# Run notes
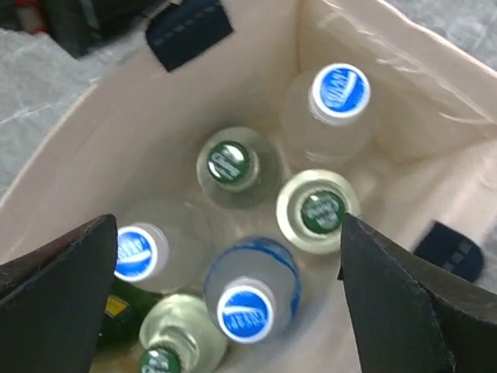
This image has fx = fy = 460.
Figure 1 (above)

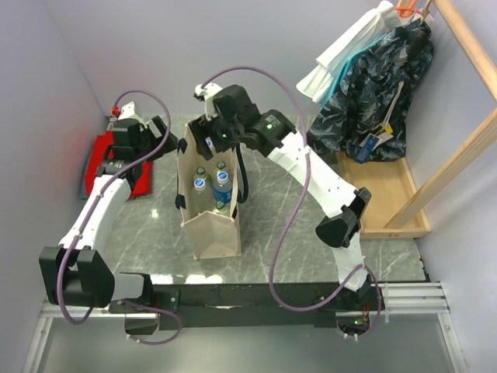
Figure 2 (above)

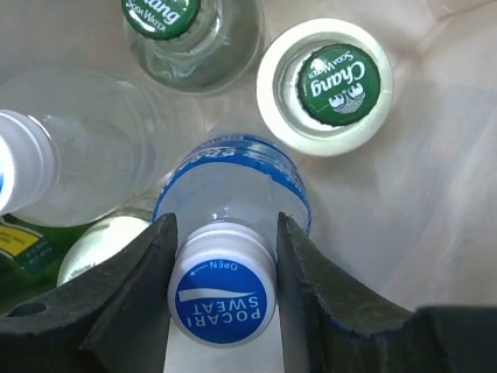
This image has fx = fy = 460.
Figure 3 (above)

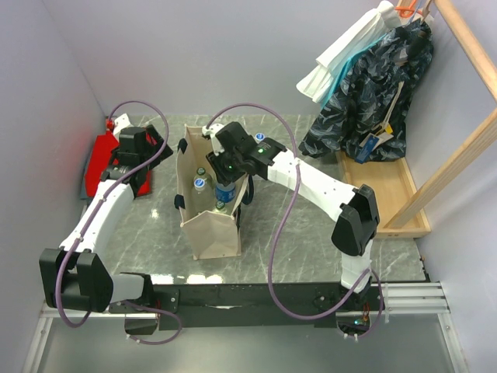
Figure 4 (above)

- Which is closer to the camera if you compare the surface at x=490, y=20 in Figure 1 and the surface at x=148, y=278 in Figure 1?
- the surface at x=148, y=278 in Figure 1
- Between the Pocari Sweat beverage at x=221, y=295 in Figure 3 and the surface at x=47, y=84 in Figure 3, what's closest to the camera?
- the Pocari Sweat beverage at x=221, y=295 in Figure 3
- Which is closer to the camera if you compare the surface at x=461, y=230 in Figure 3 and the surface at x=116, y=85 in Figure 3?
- the surface at x=461, y=230 in Figure 3
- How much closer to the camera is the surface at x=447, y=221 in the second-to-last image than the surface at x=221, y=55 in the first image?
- 10cm
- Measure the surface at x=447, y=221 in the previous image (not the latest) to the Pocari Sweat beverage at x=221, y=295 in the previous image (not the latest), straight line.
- 7cm
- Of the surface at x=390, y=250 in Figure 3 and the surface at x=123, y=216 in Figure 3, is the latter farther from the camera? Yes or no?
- yes
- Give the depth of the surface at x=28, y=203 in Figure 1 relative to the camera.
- 21cm
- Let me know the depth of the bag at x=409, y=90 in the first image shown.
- 23cm
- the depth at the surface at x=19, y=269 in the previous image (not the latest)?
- 22cm
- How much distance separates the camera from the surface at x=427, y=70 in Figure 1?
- 20cm
